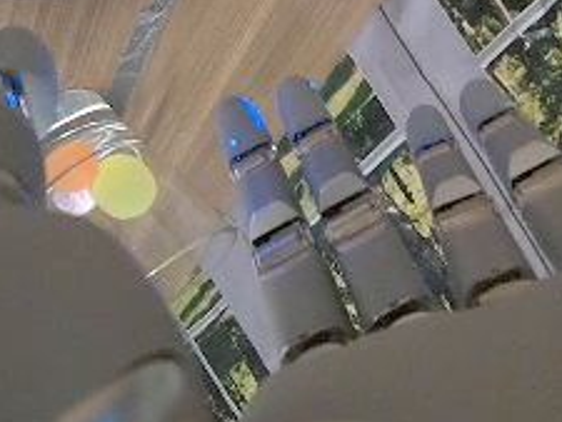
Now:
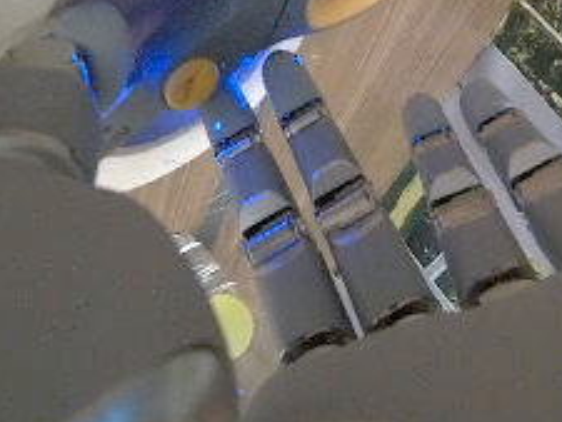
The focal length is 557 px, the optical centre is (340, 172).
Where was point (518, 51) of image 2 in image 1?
out of view
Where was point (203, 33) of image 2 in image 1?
out of view
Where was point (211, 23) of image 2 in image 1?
out of view
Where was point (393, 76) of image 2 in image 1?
out of view
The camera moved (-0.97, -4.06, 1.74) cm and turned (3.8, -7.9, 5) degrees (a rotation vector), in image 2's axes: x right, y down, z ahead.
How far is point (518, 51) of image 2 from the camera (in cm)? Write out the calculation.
Same point in image 1: out of view, so can't triangulate
Depth by eye: about 45.5 cm
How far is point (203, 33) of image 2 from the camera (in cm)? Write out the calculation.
Same point in image 1: out of view, so can't triangulate
Depth by eye: about 14.5 cm
